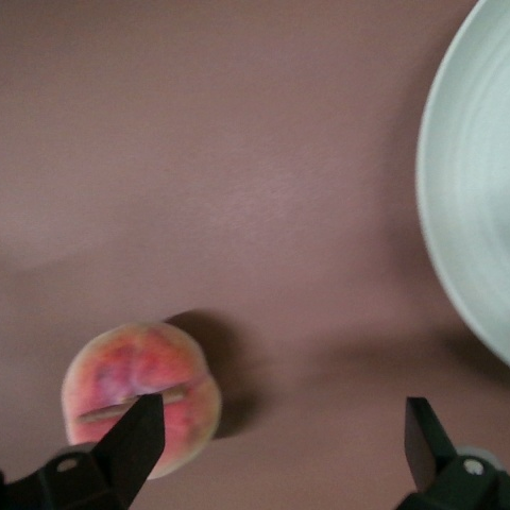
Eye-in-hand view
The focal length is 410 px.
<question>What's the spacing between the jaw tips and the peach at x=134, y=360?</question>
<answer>8.5 cm</answer>
